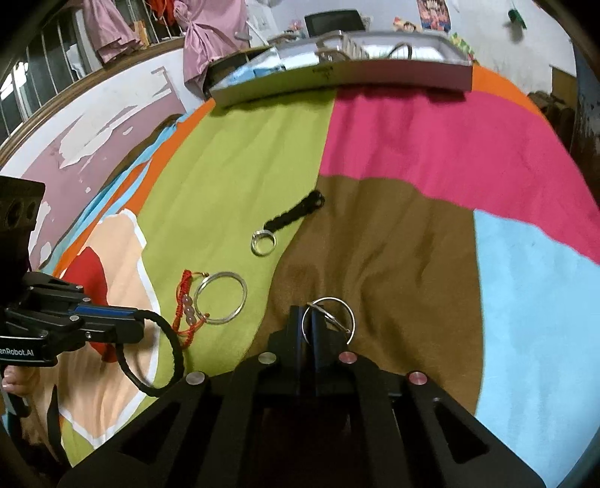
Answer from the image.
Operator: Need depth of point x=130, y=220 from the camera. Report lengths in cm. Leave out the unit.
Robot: 23.0
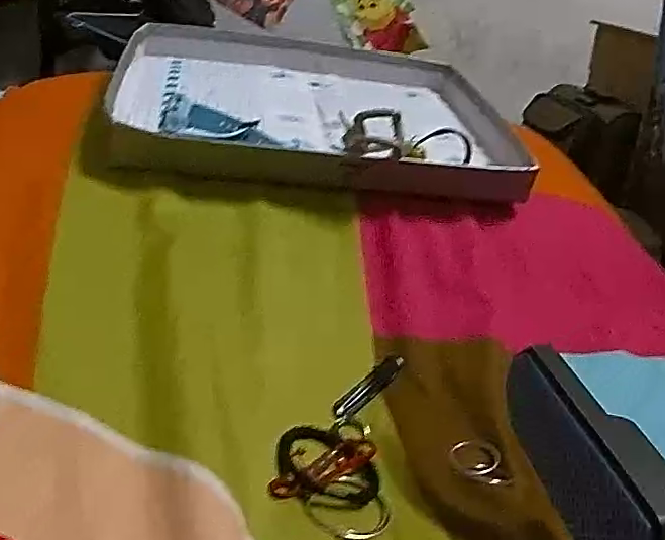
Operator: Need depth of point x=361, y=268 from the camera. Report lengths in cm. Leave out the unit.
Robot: 44.1
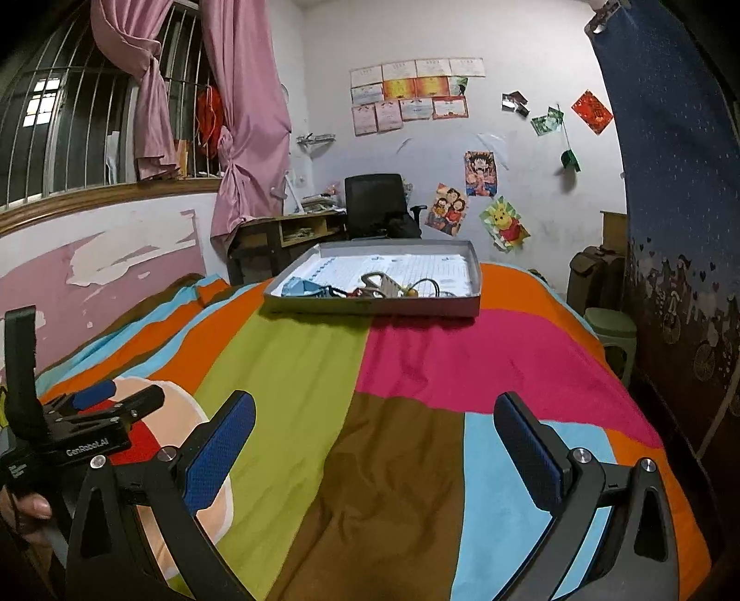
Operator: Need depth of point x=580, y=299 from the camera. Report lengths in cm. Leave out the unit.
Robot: 111.3
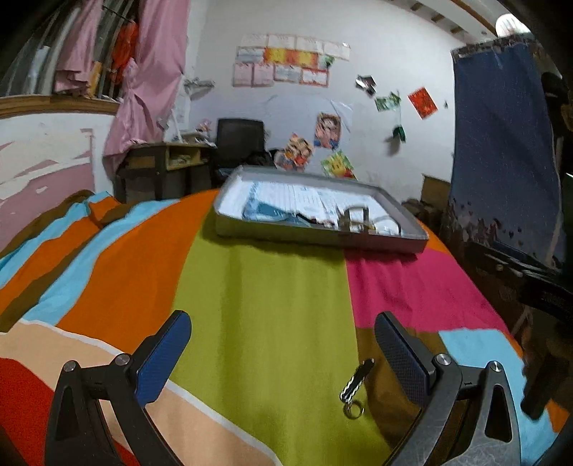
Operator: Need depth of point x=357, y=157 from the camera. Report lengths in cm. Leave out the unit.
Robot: 204.1
